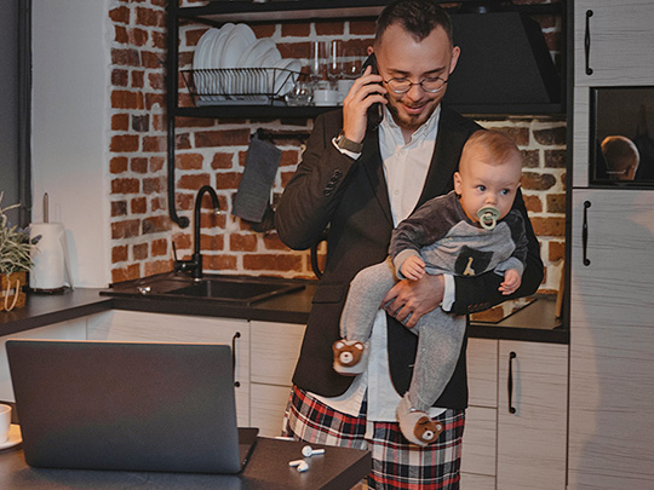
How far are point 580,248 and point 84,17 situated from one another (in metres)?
2.02

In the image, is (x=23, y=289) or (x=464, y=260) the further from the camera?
(x=23, y=289)

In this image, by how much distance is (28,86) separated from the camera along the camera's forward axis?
3.57m

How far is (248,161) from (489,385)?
139cm

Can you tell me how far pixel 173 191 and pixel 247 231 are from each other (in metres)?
0.36

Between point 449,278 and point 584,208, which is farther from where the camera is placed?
point 584,208

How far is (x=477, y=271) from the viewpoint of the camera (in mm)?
2056

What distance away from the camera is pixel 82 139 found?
3.51 m

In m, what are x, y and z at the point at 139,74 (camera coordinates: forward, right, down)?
(3.63, -0.74, -0.67)

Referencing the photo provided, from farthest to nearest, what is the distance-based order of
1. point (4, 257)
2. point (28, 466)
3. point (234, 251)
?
point (234, 251), point (4, 257), point (28, 466)

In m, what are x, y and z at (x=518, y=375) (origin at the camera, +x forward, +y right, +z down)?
(2.78, 0.58, 0.40)

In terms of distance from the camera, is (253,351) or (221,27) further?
(221,27)

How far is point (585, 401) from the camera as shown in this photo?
9.01 ft

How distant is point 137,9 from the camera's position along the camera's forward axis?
3.60m

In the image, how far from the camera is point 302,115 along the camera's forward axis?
341cm

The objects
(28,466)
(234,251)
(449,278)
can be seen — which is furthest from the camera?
(234,251)

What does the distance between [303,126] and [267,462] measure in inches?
90.6

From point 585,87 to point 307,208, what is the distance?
115 cm

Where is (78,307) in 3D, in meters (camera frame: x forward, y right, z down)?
(3.18, -0.86, 0.22)

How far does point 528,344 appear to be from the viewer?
2.77 metres

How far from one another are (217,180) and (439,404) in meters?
1.99

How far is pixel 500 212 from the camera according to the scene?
1.98 m

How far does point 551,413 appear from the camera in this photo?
2.77 meters
